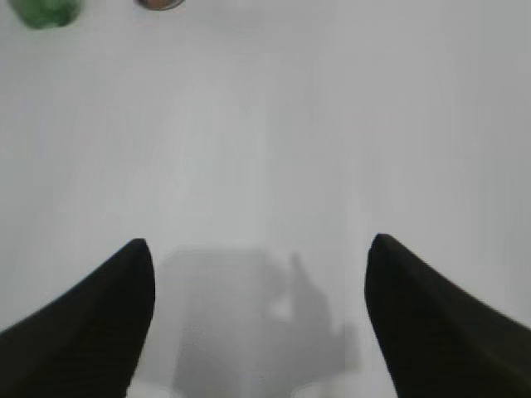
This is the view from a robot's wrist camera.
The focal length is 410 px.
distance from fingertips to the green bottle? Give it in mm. ~400 mm
